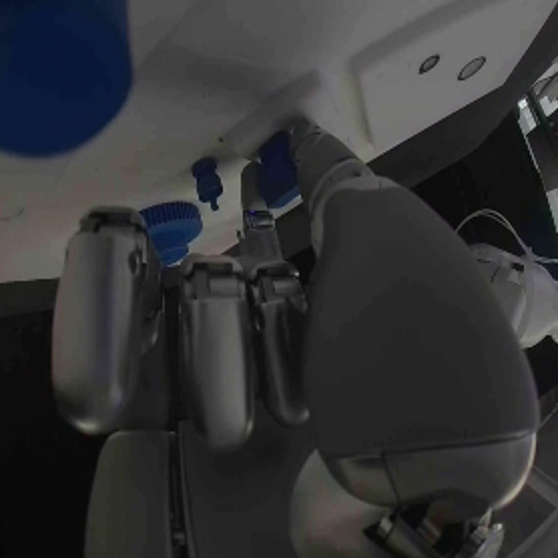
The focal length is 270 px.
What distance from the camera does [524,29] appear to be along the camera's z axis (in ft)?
0.312

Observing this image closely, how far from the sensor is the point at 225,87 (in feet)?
0.303

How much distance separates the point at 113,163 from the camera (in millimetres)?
101

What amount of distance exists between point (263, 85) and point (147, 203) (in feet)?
0.294

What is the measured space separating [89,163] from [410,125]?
0.733 ft

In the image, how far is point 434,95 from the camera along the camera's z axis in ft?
0.488

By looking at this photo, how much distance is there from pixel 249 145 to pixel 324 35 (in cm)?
5.6

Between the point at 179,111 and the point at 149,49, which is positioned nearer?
the point at 149,49

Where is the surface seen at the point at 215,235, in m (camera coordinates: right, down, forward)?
(-0.062, -0.033, 0.260)

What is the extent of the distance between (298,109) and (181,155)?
5.9 cm

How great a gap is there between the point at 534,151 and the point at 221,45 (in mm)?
1751

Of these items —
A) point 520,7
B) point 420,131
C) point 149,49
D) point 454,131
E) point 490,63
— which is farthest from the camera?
point 454,131

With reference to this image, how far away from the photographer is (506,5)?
0.072m

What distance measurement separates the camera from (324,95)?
0.113 m

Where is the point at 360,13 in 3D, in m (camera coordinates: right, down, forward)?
(0.029, -0.080, 0.077)

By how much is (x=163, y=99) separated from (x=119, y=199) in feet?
0.212

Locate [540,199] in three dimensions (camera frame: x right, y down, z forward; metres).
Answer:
(1.260, -0.263, 0.878)

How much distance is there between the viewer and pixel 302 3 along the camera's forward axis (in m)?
0.067

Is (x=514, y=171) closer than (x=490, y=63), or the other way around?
(x=490, y=63)

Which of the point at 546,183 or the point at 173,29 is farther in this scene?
the point at 546,183

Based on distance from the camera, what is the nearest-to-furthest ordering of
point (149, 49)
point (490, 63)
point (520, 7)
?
point (149, 49) < point (520, 7) < point (490, 63)

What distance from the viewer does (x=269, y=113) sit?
0.112 m

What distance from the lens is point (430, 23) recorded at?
0.085 meters
